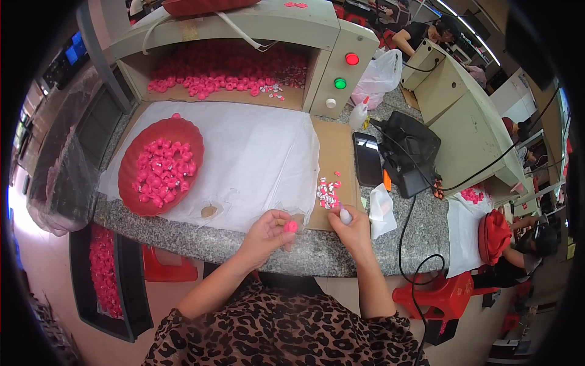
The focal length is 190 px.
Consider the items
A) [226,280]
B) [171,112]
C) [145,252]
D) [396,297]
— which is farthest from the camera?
[396,297]

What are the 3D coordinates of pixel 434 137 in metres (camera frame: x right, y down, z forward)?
(0.471, -0.210, 0.483)

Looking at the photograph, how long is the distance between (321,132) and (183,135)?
36.6 cm

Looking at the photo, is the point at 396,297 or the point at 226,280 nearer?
the point at 226,280

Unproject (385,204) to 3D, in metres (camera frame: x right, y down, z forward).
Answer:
(0.227, 0.014, 0.441)

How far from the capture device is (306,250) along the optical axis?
0.391 metres

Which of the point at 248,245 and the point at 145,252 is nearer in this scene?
the point at 248,245

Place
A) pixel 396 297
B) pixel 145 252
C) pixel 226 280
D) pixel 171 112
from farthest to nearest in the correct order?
pixel 396 297 → pixel 145 252 → pixel 171 112 → pixel 226 280

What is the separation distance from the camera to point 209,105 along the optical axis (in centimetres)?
44.0

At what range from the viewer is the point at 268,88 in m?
0.476

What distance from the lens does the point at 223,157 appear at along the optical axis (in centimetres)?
40.1

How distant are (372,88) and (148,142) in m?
0.725

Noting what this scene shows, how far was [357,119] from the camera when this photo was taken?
1.554 ft

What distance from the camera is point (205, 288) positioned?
290 millimetres

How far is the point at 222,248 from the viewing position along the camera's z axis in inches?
14.22

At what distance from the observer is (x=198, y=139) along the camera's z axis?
0.401 meters

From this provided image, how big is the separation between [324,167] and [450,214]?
0.501m

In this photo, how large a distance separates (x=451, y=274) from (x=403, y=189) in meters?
0.373

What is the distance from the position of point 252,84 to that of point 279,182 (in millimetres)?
312

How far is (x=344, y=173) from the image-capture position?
1.485ft

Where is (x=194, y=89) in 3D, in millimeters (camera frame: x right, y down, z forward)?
(-300, -322, 425)

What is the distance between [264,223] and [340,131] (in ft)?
1.092

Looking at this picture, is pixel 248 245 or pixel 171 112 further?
pixel 171 112
